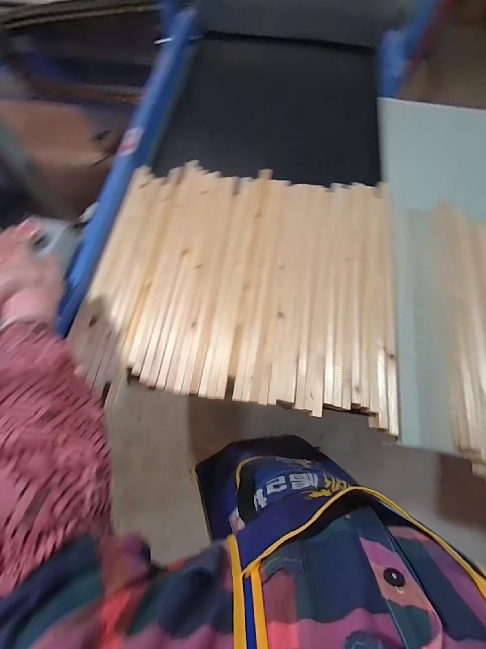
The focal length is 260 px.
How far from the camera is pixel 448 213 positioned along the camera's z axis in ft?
1.86

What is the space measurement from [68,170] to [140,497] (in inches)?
81.65

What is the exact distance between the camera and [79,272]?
1.661 ft

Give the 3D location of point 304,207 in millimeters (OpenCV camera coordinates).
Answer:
(138, -262, 591)

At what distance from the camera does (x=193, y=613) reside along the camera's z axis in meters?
0.18

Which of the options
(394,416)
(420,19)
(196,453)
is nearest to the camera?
(394,416)

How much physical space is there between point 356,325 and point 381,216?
265 millimetres

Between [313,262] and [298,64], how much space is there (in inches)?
34.55

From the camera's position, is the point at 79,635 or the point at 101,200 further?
the point at 101,200

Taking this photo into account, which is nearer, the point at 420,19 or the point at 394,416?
the point at 394,416

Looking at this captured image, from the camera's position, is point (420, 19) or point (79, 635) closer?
point (79, 635)

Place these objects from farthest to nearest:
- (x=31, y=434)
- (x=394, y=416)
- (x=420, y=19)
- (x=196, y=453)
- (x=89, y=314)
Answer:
1. (x=196, y=453)
2. (x=420, y=19)
3. (x=89, y=314)
4. (x=394, y=416)
5. (x=31, y=434)

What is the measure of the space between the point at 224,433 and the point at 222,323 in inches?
35.13

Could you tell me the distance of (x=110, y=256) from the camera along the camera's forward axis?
54.1 centimetres

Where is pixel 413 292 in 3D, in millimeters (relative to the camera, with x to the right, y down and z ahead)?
(343, -63, 528)

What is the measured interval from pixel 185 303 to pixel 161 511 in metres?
1.12

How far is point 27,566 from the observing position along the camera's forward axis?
183 mm

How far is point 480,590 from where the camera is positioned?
0.635 ft

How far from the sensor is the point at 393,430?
431mm

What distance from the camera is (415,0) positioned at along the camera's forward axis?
0.71m

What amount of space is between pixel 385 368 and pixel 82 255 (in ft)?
2.00

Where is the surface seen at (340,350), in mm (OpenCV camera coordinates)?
(176, 47, 477)

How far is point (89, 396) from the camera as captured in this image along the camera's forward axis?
338 millimetres
